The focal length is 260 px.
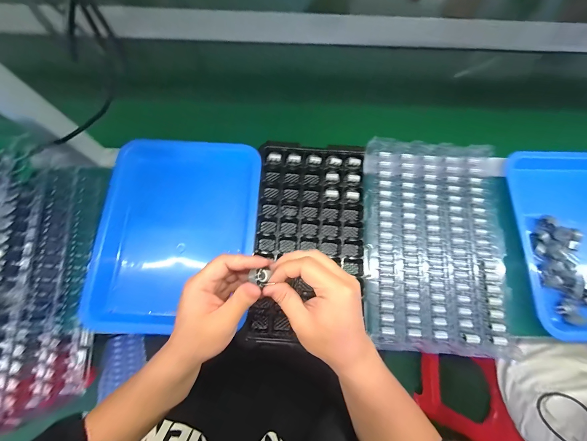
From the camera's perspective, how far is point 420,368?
106.8 cm

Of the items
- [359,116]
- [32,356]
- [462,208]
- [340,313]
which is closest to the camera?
[340,313]

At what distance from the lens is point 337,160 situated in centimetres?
49.0

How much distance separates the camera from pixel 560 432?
20.33 inches

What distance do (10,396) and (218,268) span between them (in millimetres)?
323

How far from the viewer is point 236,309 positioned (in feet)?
0.918

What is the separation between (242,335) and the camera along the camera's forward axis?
1.348 ft

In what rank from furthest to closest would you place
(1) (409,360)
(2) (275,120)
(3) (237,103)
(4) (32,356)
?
(1) (409,360) > (2) (275,120) > (3) (237,103) > (4) (32,356)

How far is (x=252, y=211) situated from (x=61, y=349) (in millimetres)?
350

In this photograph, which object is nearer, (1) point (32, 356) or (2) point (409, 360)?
(1) point (32, 356)

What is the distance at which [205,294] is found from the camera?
0.274 m

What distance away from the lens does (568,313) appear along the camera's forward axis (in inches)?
17.47

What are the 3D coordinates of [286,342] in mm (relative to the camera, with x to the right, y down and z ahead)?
(-10, 190, 403)

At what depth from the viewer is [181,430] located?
289 mm

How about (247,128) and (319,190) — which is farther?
(247,128)

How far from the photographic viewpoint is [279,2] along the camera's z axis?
805 millimetres

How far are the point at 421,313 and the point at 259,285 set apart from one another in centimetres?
29.7

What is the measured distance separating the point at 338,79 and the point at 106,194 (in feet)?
1.904

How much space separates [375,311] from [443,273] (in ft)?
0.446

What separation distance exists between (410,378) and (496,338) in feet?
2.756

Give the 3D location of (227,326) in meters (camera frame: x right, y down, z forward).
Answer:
(-0.071, 0.112, 0.276)

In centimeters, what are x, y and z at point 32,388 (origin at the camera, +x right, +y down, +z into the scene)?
(-34.5, 22.1, 34.3)
